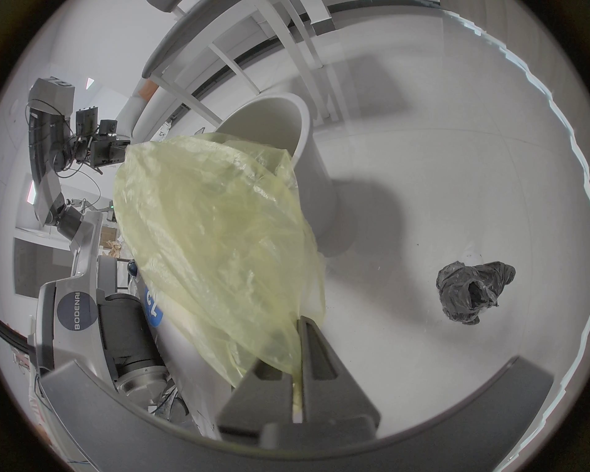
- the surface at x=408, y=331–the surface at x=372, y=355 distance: 0.091 meters
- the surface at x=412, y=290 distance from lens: 0.262 meters
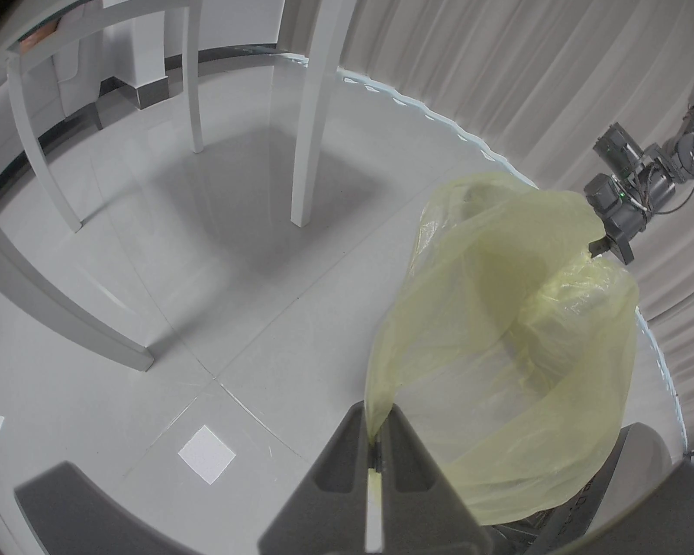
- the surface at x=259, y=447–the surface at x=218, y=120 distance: 0.840 meters
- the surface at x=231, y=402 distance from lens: 0.240 meters
